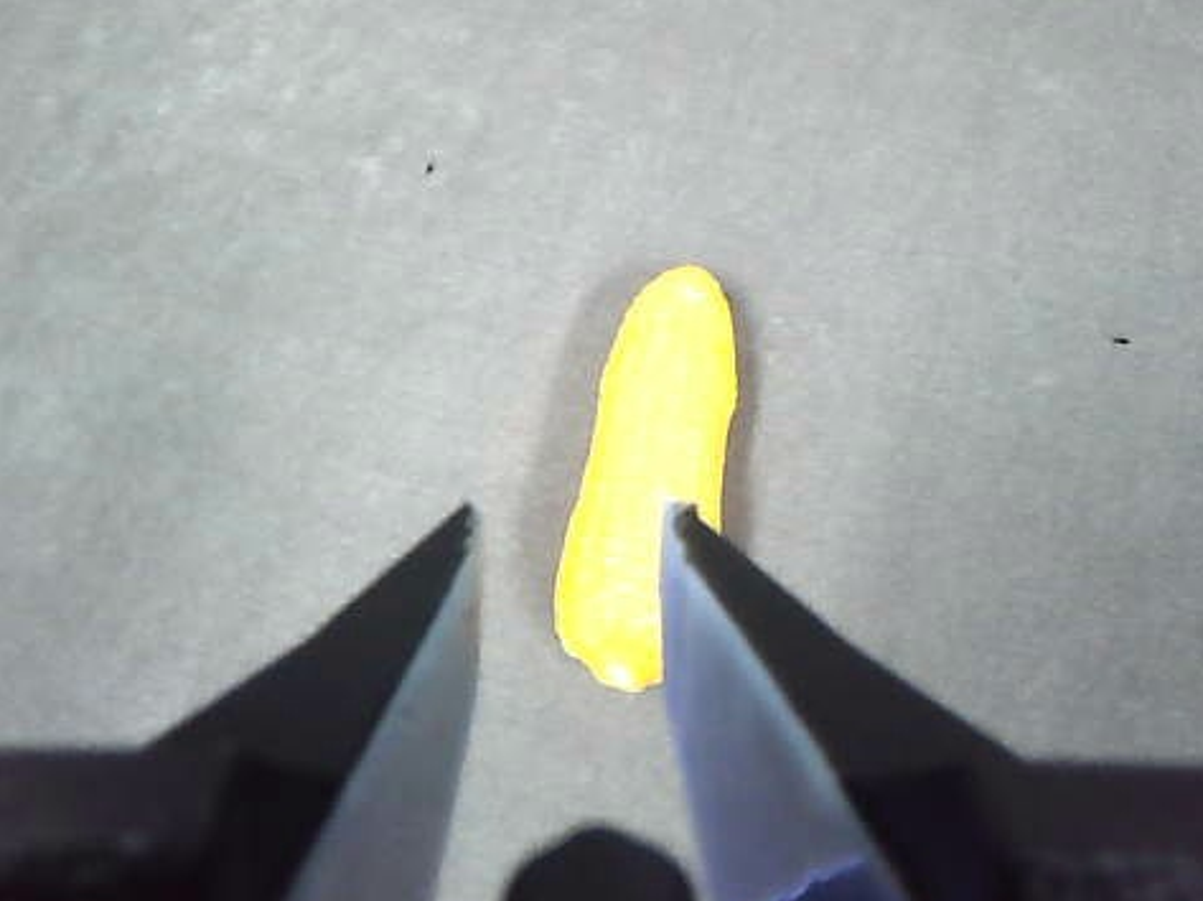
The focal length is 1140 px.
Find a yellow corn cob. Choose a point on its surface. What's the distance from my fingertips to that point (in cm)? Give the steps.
Where the fingertips would meet: pixel (583, 530), depth: about 13.4 cm
Yellow corn cob: pixel (670, 375), depth: about 33.9 cm
Forward = object depth - fingertip depth = 33.9 - 13.4 = 20.5 cm
Right of the fingertips: about 2.5 cm
Down from the fingertips: about -0.6 cm
Straight-line distance = sqrt(forward^2 + right^2 + down^2) = sqrt(20.5^2 + 2.5^2 + (-0.6)^2) = 20.7 cm
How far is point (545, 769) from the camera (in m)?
0.323
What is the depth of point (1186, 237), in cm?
40.3
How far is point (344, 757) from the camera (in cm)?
7.8
